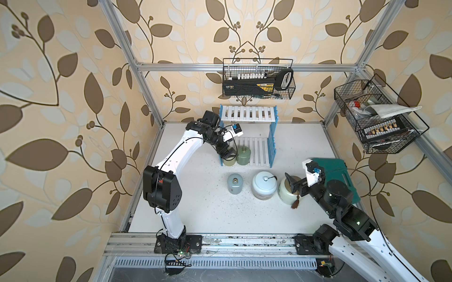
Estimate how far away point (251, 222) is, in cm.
81.8
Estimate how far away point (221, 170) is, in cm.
99.6
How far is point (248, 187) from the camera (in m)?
0.924
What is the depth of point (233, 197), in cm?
89.5
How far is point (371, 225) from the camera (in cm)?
49.3
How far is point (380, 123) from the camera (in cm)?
70.6
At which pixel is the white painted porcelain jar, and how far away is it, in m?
(264, 183), 0.822 m
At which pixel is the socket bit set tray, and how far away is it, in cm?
(391, 127), 66.6 cm
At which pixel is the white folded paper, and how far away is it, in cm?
(385, 111), 64.7 cm
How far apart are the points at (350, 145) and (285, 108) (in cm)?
44.5
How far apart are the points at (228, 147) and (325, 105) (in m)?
0.796
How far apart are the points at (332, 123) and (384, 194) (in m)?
0.551
